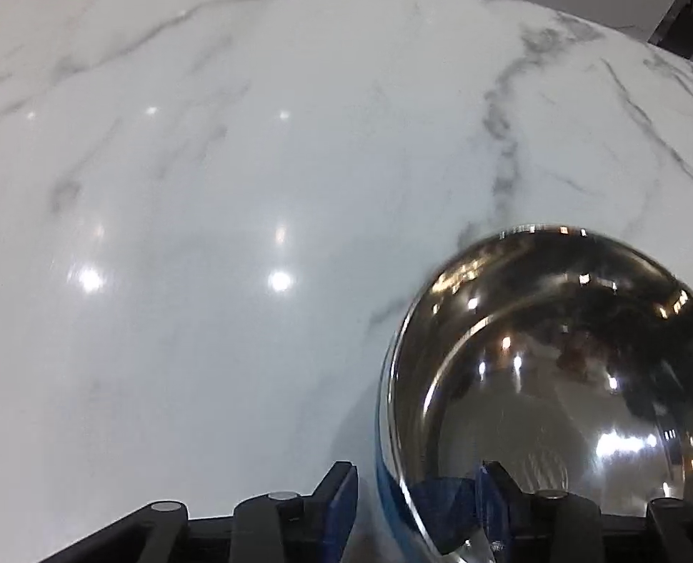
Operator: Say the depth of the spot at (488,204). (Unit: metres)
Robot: 0.251m, roughly.
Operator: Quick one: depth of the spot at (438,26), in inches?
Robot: The spot at (438,26) sits about 13.8in away.
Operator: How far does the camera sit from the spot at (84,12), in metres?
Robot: It's roughly 0.299m from the lens.
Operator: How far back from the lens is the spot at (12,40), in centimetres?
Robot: It's about 27.5cm away.
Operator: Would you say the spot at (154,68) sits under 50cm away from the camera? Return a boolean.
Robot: True
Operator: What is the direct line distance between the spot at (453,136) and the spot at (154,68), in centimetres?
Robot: Roughly 17.0cm.
